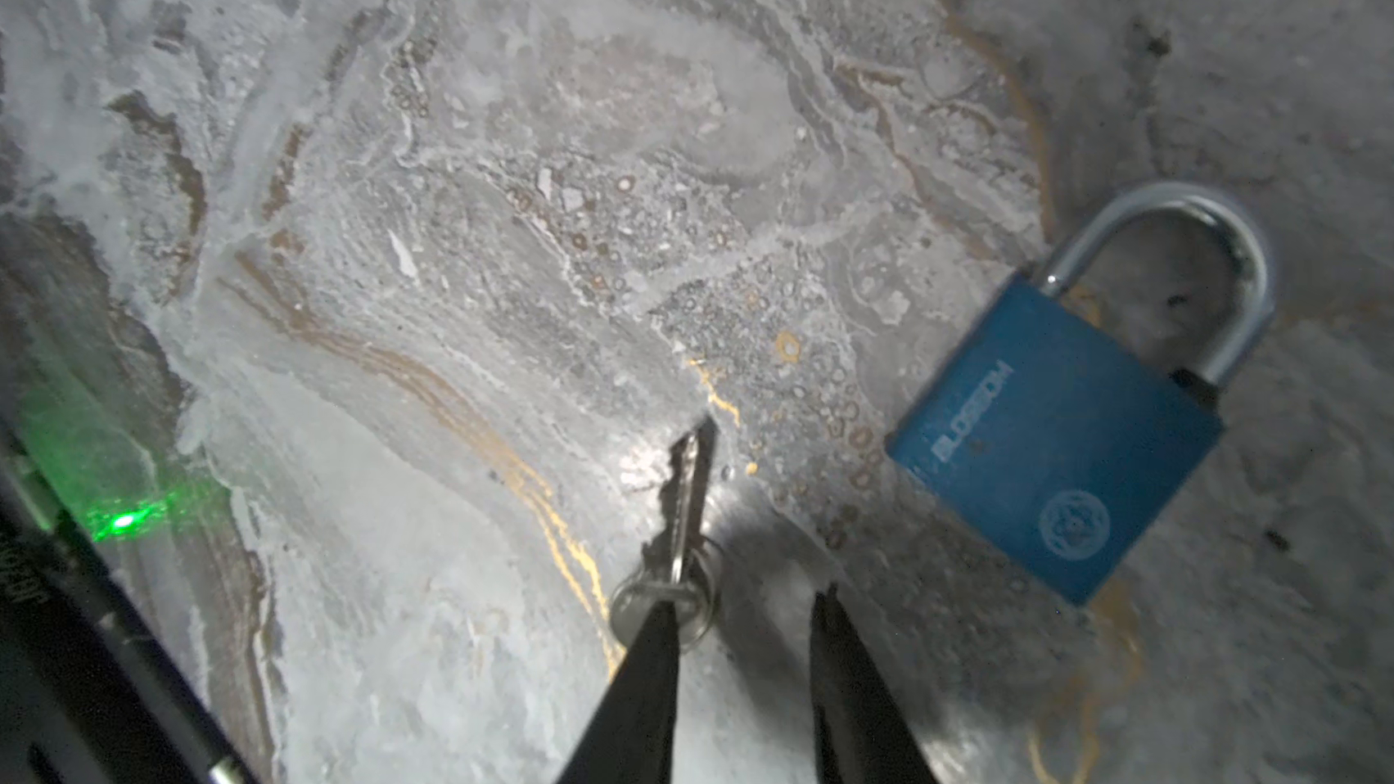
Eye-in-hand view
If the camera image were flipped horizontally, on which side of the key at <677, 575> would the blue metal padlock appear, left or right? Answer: Left.
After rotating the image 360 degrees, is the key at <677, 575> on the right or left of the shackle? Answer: Left.
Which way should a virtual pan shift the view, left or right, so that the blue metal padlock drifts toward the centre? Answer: Right.
